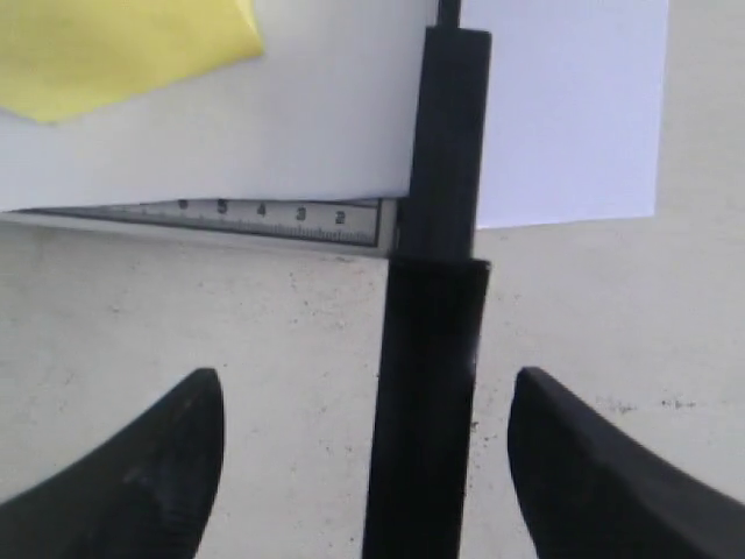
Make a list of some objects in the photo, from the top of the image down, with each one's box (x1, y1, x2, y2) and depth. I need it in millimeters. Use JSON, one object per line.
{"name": "yellow paper", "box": [0, 0, 262, 122], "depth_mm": 123}
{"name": "white paper sheet", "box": [0, 0, 437, 211], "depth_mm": 144}
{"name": "black rectangular bar", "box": [398, 27, 491, 261], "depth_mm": 113}
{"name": "metal ruler", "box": [0, 199, 397, 257], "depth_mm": 142}
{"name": "black rectangular bar", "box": [362, 259, 490, 559], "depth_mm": 109}

